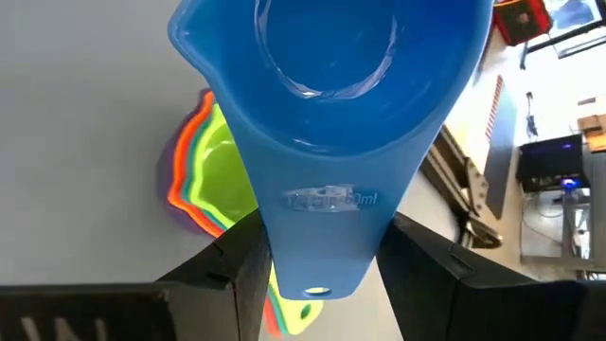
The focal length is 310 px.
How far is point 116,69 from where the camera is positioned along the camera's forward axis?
0.631 ft

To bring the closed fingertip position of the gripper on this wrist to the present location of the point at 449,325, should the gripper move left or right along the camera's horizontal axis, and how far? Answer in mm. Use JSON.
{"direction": "right", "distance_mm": 20}

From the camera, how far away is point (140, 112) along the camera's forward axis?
19.7cm

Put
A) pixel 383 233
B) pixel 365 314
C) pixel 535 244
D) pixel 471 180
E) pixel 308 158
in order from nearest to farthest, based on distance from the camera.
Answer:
pixel 308 158
pixel 383 233
pixel 365 314
pixel 471 180
pixel 535 244

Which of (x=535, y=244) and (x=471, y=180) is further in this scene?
(x=535, y=244)

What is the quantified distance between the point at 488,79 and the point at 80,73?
316.6 centimetres

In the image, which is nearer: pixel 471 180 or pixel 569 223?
pixel 471 180

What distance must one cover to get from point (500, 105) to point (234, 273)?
3.408 m

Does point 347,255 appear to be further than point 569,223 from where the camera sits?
No

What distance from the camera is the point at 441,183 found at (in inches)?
15.08

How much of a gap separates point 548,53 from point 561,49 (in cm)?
11.9

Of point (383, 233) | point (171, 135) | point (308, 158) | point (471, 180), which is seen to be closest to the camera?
point (308, 158)

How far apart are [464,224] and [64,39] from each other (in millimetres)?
441

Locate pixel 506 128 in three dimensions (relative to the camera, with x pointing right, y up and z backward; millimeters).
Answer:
(1900, 380, -2851)

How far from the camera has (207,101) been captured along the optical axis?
0.547ft

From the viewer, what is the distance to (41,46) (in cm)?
17.0

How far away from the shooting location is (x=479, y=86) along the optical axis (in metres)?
2.558

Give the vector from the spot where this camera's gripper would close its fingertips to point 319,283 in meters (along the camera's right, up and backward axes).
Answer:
(-0.004, -0.026, -0.011)

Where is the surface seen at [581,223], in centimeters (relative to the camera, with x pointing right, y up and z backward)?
(246.9, -47.4, -270.0)

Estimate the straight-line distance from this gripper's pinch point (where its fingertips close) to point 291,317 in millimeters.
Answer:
95

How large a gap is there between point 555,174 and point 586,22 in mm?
1970

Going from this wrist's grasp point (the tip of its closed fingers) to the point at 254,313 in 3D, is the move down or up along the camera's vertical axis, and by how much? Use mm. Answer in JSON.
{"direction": "down", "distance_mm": 18}

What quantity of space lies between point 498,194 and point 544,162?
0.679m

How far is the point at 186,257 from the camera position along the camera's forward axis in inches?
7.87

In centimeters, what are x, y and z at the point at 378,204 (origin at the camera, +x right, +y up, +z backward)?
(2.0, -0.9, -8.2)

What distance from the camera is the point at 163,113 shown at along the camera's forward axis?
20.6 cm

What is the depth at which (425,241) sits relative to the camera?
7.7 cm
